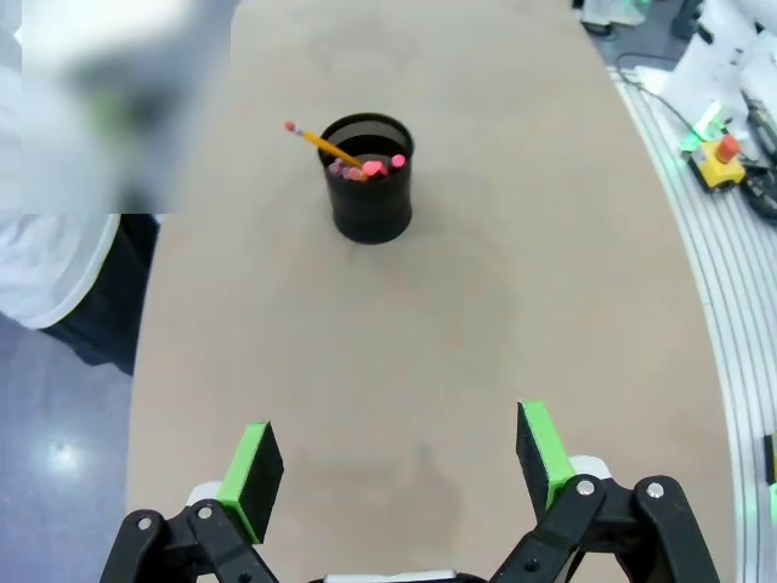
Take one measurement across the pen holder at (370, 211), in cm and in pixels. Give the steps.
Real span ≈ 12.5 cm
Edges: (366, 113), (366, 243)
Span in pixels = 243 - 113 = 130 px
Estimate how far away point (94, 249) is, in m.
0.53
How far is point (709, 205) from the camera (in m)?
0.61
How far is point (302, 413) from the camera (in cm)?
37.3
